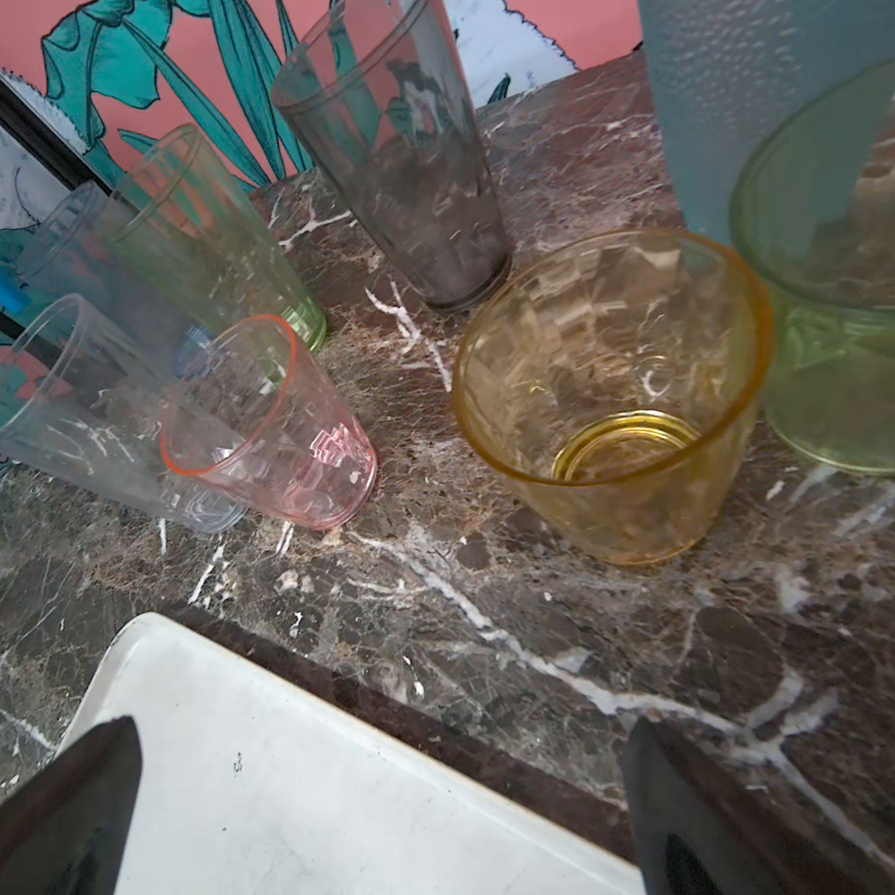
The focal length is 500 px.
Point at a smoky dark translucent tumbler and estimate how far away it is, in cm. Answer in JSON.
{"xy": [371, 88], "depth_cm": 21.0}
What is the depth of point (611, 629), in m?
0.19
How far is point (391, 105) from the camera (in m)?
0.22
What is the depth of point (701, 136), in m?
0.19
